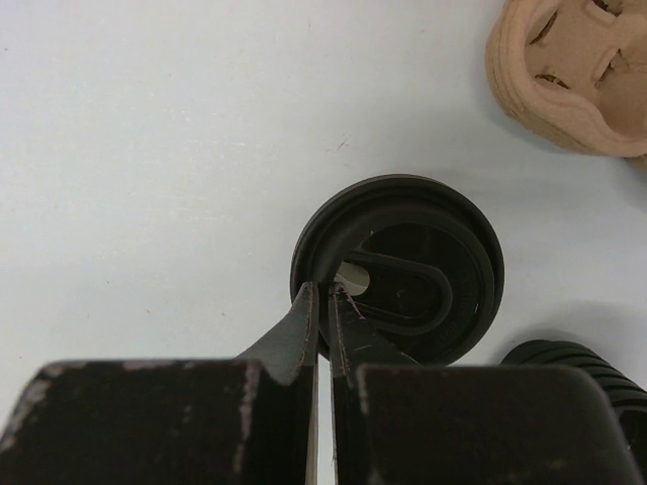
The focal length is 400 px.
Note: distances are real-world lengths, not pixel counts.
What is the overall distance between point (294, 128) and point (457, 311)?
14.6 centimetres

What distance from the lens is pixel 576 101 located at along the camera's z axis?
185mm

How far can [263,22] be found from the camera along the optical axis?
0.736 feet

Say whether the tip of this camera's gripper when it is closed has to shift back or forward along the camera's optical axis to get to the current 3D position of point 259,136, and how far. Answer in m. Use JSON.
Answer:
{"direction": "forward", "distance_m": 0.092}

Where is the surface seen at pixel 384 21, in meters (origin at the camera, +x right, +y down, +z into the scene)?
(0.033, -0.130, 0.227)

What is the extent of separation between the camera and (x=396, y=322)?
0.16m

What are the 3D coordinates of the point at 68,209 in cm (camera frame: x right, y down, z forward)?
(-16.4, -2.2, 24.7)

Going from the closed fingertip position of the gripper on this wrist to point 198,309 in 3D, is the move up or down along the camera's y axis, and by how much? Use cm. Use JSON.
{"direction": "down", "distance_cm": 2.7}

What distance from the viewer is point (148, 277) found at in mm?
262

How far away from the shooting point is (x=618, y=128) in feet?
0.65

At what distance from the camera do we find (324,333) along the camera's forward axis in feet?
0.51

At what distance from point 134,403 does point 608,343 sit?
1.148 feet

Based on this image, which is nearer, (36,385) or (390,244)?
(36,385)

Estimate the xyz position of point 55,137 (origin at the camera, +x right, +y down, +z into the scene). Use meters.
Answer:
(-0.164, -0.065, 0.235)

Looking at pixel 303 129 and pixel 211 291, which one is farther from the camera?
pixel 211 291

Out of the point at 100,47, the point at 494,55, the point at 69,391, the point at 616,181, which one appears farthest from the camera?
the point at 616,181

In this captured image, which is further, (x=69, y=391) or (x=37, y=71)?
(x=37, y=71)

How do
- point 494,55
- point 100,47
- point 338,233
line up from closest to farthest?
point 338,233 → point 494,55 → point 100,47

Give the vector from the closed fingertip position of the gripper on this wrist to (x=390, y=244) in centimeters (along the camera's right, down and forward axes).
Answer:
(2.6, -1.7, 0.7)

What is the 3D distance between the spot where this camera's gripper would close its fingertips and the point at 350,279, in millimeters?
12

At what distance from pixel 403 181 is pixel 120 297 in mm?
210

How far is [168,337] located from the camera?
274 mm

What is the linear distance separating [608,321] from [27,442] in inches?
13.68

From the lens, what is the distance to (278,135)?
0.792 ft

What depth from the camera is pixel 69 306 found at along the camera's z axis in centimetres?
26.4

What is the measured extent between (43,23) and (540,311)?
14.25 inches

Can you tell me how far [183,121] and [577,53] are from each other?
22.9 centimetres
